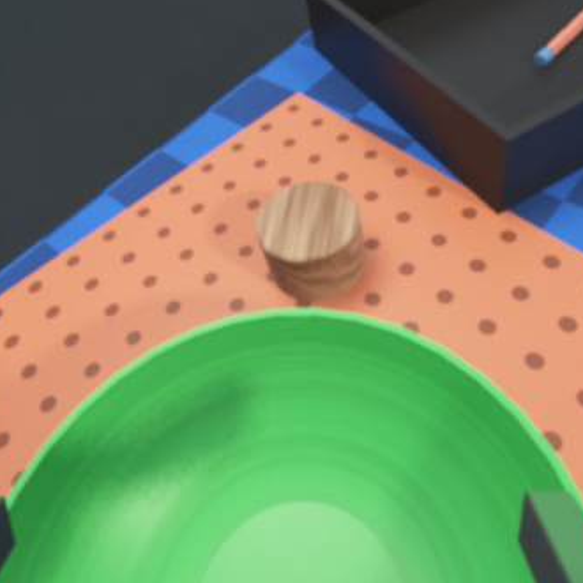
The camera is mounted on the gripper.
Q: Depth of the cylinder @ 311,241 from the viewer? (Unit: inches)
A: around 10.4 inches
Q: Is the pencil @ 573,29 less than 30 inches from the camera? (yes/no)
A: yes
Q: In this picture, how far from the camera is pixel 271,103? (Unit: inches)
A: around 15.3 inches
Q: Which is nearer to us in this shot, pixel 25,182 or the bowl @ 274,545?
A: the bowl @ 274,545
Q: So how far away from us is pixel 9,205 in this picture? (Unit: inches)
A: around 72.0 inches
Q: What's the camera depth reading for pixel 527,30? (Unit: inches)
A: around 14.8 inches
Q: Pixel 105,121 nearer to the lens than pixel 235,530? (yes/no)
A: no
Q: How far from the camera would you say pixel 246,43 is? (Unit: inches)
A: around 83.5 inches
